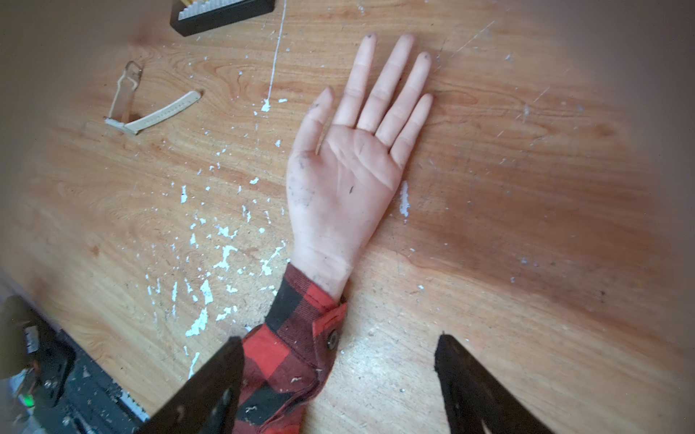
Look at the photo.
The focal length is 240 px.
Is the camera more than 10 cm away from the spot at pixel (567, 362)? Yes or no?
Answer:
Yes
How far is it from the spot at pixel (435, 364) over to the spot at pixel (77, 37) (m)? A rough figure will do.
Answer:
Around 0.69 m, point to point.
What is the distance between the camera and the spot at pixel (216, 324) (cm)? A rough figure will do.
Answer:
Looks like 25 cm.
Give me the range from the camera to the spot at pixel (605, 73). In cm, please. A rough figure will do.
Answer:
17 cm from the camera.
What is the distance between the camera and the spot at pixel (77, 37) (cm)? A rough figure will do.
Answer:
Roughly 43 cm.
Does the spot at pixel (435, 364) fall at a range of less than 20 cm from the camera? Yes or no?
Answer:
Yes
